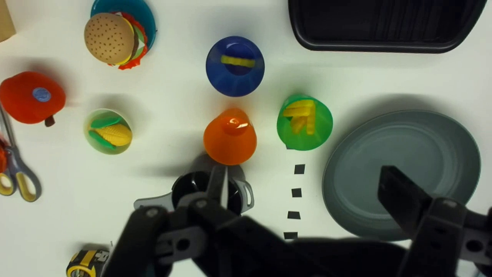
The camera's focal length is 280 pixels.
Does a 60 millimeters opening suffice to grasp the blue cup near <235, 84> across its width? No
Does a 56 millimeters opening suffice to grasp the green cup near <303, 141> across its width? No
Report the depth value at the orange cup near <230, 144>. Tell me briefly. Depth: 458 millimeters.
